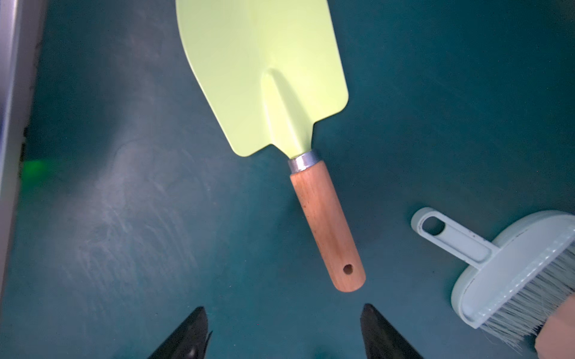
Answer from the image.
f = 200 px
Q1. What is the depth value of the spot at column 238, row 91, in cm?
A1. Approximately 12 centimetres

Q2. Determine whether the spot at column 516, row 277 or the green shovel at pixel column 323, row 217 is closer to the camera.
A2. The green shovel at pixel column 323, row 217

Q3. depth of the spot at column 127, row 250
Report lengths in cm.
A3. Approximately 15 centimetres

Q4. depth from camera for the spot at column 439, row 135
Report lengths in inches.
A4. Approximately 5 inches

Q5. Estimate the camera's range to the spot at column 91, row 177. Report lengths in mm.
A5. Approximately 131 millimetres

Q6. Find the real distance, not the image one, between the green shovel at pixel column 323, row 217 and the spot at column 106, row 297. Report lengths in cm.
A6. Approximately 19 centimetres

